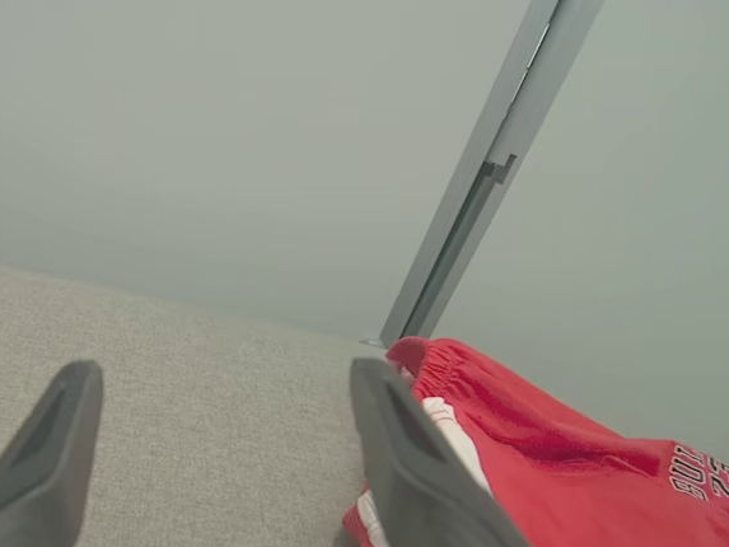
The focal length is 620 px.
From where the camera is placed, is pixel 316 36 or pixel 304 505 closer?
pixel 304 505

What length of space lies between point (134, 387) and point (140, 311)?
0.100 meters

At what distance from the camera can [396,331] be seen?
827 millimetres

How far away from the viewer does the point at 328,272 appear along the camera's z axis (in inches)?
30.32

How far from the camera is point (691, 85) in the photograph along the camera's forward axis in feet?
2.621

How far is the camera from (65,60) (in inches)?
23.27

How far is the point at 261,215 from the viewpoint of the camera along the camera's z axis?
0.716m

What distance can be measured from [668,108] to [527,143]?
16.3 centimetres

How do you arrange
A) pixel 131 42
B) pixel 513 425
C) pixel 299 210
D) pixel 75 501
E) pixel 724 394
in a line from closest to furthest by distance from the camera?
pixel 75 501 → pixel 513 425 → pixel 131 42 → pixel 299 210 → pixel 724 394

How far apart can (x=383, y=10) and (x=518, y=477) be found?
504mm

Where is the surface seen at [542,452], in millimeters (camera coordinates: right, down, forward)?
(100, 103, 376)

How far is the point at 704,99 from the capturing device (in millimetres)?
811

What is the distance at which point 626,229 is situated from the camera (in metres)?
0.859

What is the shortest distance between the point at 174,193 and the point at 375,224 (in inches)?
9.33

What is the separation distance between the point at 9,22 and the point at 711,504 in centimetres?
68.0

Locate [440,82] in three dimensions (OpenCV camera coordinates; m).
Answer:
(0.077, -0.203, 0.719)

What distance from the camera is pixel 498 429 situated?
0.364 meters

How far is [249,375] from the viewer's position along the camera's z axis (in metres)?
0.373

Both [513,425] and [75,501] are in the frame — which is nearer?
[75,501]

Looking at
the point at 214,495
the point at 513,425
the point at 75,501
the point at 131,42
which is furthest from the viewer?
the point at 131,42

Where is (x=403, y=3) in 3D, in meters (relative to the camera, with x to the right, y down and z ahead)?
(0.035, -0.270, 0.674)

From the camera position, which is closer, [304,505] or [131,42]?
[304,505]

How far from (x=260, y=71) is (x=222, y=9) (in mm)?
70
